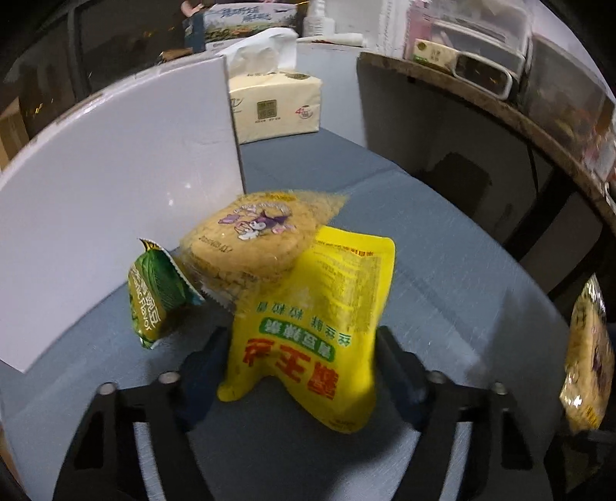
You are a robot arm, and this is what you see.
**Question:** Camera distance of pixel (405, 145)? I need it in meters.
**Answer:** About 0.780 meters.

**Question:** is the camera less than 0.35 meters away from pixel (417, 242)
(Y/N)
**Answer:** Y.

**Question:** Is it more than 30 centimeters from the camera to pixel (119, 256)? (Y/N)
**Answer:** N.

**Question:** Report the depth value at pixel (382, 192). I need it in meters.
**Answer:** About 0.204 meters.

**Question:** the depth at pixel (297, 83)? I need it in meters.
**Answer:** About 0.210 meters.

